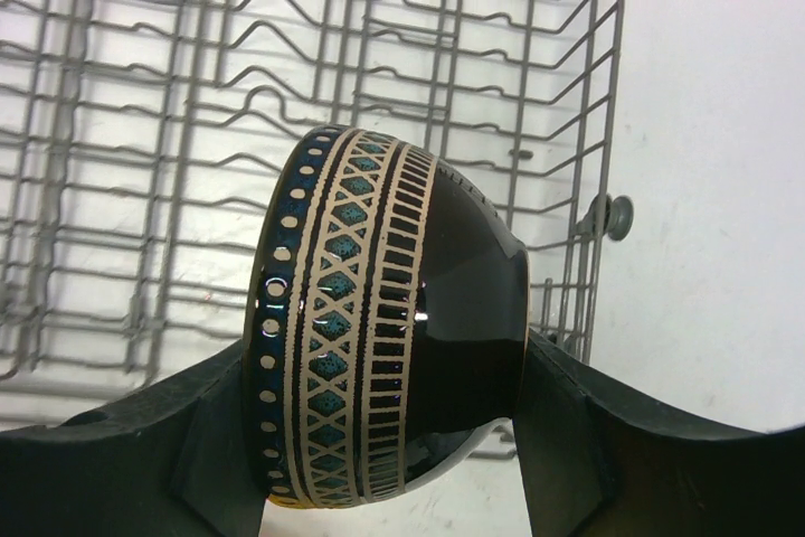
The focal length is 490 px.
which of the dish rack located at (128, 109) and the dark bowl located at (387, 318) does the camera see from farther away That's the dish rack.
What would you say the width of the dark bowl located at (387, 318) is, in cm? Close to 6.5 cm.
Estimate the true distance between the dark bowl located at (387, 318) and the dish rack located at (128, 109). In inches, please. Around 12.8 in, point to point.
